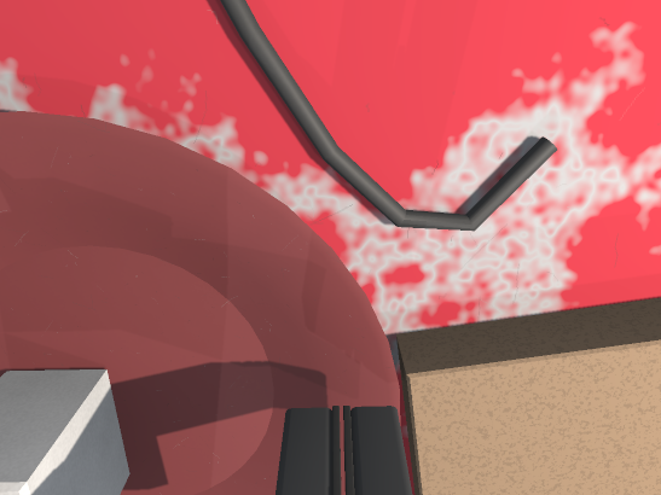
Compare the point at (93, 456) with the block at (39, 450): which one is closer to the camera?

The block at (39, 450)

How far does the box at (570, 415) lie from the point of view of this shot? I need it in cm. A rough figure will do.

13 cm

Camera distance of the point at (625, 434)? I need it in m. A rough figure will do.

0.13 m

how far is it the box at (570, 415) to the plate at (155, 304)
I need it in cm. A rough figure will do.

12 cm

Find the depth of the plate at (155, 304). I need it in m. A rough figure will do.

0.13 m

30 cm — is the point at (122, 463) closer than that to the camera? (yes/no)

Yes

